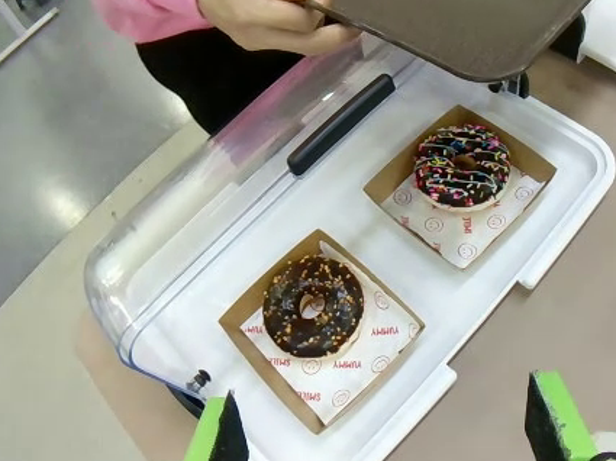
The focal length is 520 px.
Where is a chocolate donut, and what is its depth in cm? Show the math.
Pixel: (316, 279)
Opposite edges: (313, 255), (313, 357)
Size in pixels = 357 − 255 = 102 px
True size ≈ 9.3 cm
Depth = focal length × true size ÷ size in pixels = 520 × 9.3 ÷ 102 = 47.4 cm
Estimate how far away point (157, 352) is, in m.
0.473
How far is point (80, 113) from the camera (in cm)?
201.3
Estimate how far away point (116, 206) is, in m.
1.739
